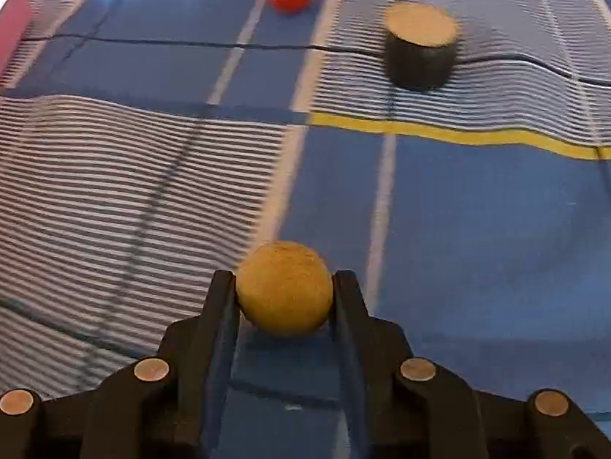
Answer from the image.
Does the small yellow-brown ball fruit at column 286, row 288 have to move farther from or closer to the camera to get to the dark cylinder? Return JSON.
Answer: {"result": "farther"}
Direction in the image for moving the small yellow-brown ball fruit at column 286, row 288 to the dark cylinder? Answer up or down. Return JSON.
Answer: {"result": "up"}
To end up at the small yellow-brown ball fruit at column 286, row 288, should the dark cylinder be nudged left or right? Return JSON.
Answer: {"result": "left"}
Is the small yellow-brown ball fruit at column 286, row 288 narrow enough for gripper fingers that max out at 44 mm? Return JSON.
Answer: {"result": true}
